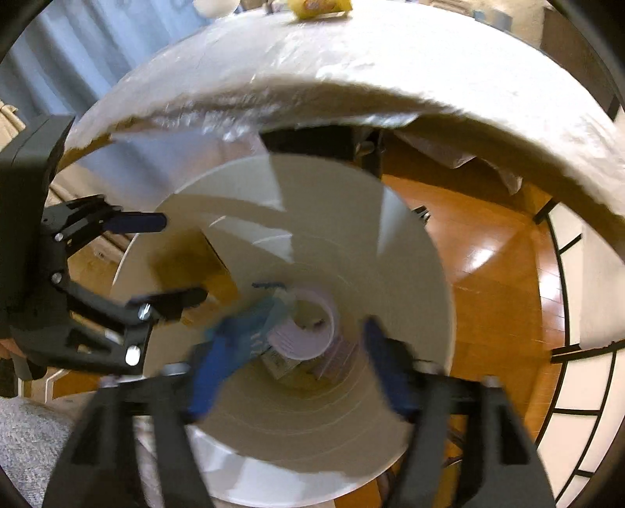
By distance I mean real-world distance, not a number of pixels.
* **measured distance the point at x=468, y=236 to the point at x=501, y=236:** 19.1 centimeters
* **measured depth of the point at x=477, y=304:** 79.9 centimeters
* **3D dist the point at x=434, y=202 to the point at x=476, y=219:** 22.3 centimeters
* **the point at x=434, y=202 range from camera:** 95.5 centimeters
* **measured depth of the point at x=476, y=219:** 87.8 centimeters
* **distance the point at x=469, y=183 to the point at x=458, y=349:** 75.9 centimeters
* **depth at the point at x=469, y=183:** 89.0 centimeters
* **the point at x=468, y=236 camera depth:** 88.1 centimeters
